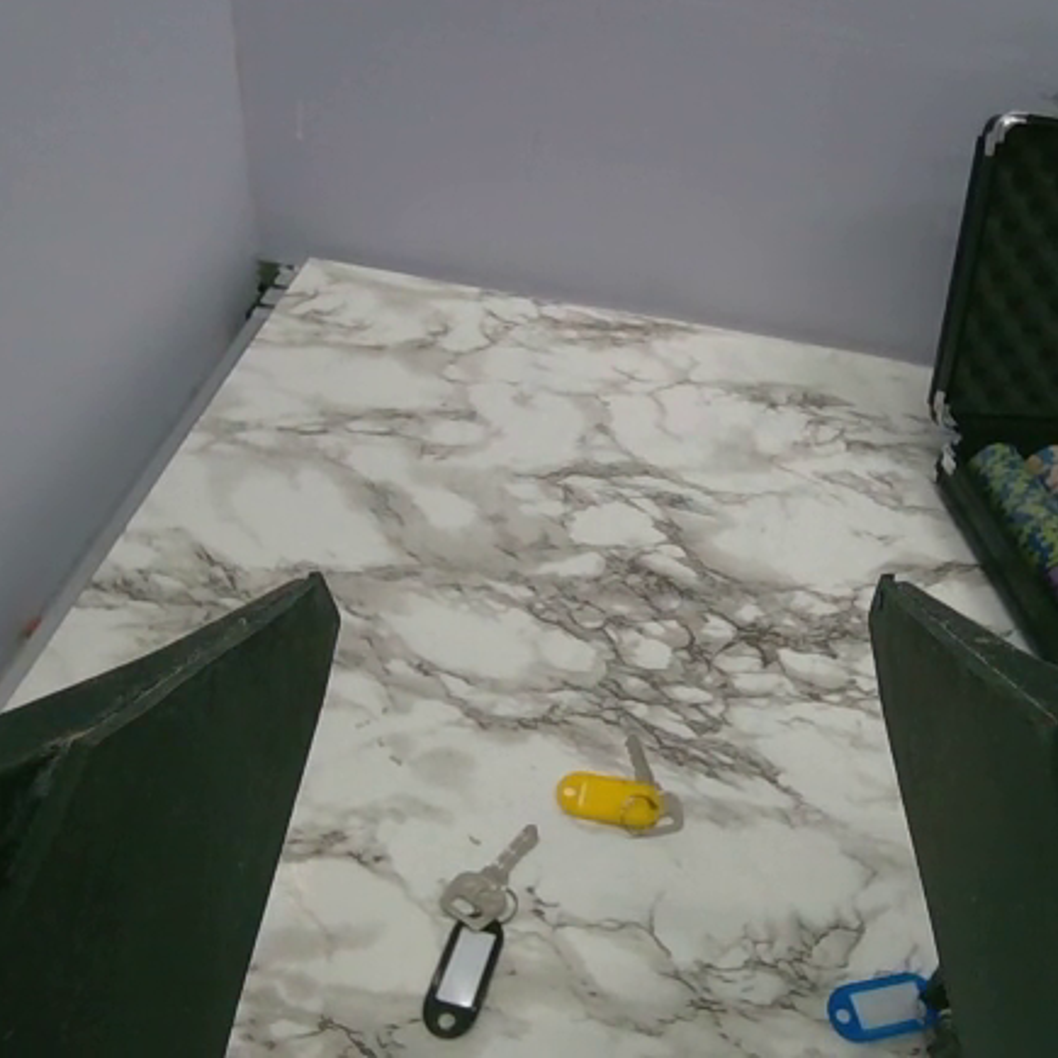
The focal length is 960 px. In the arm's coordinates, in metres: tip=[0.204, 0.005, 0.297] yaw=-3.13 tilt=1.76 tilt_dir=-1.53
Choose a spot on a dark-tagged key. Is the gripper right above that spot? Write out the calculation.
Dark-tagged key: pixel (465, 952)
Where the gripper would land: below the picture
Error right in the picture ~ -0.018 m
Error up in the picture ~ 0.071 m
Picture right, in the arm's axes = (cos(yaw), sin(yaw)) = (cos(-3.13), sin(-3.13)) = (-1.000, -0.012)
Picture up, in the arm's axes = (-sin(yaw), cos(yaw)) = (0.012, -1.000)
Move = error right * picture right + error up * picture up = -0.018 * (-1.000, -0.012) + 0.071 * (0.012, -1.000) = (0.019, -0.071) m
New position = tip + move = (0.204, 0.005) + (0.019, -0.071) = (0.223, -0.066) m
Distance to move = sqrt(0.019**2 + (-0.071)**2) = 0.073 m
Lined up (within 0.02 m)? 0.073 >= 0.02, so no
